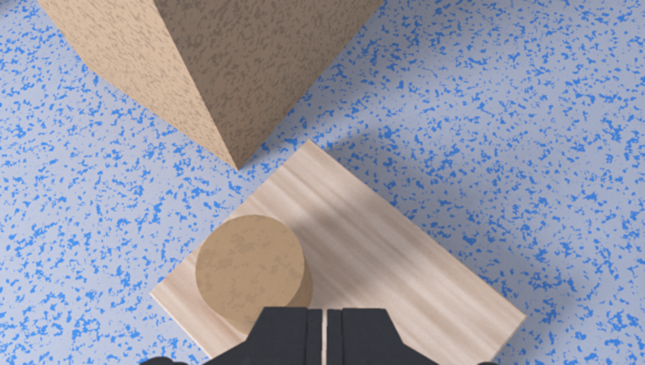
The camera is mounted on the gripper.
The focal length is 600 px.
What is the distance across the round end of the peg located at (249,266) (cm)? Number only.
2.7
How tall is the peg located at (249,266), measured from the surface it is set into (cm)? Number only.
2.2
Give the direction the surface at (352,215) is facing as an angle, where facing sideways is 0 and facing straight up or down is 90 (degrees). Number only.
90
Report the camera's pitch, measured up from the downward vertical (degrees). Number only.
24
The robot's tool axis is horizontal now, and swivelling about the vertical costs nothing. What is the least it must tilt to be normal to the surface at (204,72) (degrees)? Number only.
0
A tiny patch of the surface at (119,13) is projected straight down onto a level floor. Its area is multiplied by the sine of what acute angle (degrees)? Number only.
0
